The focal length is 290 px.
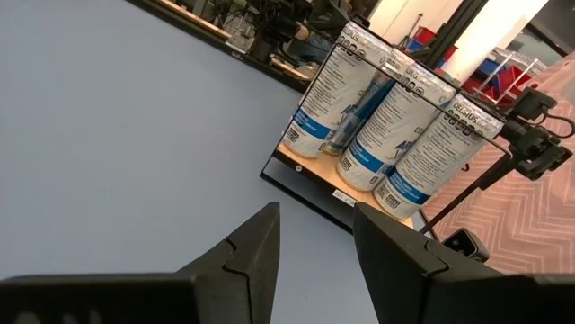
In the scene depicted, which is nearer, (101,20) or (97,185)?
(97,185)

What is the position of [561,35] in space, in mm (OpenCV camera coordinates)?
(3250, -1537, 3450)

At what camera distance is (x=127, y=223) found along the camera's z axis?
0.216 m

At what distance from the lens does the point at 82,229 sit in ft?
0.643

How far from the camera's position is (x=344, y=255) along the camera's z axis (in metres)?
0.326

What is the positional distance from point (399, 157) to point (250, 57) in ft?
1.621

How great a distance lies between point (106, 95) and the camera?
31.5 centimetres

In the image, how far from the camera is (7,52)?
28.5cm

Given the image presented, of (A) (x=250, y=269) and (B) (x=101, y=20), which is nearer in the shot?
(A) (x=250, y=269)

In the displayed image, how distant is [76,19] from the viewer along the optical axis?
0.406 metres

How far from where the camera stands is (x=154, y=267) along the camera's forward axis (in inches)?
8.06

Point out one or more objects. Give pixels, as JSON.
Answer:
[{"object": "shelf", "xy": [316, 193]}]

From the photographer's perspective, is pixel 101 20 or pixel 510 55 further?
pixel 510 55

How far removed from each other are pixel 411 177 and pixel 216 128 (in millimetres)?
252

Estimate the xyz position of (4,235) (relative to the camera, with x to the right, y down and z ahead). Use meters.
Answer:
(-0.169, 0.042, 0.170)

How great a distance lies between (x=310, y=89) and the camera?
1.093 ft

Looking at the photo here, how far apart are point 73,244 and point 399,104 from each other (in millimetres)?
313

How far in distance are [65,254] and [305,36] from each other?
65.5cm
